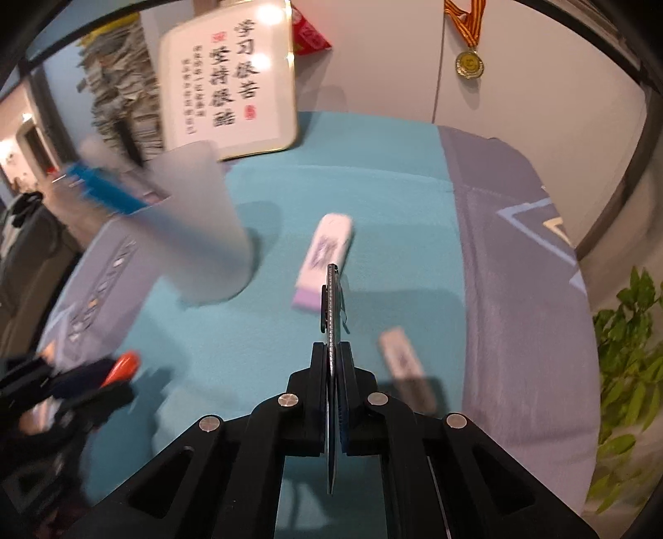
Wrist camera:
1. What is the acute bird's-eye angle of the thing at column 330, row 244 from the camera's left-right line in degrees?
Approx. 73 deg.
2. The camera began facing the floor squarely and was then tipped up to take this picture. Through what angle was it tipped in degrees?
Approx. 36 deg.
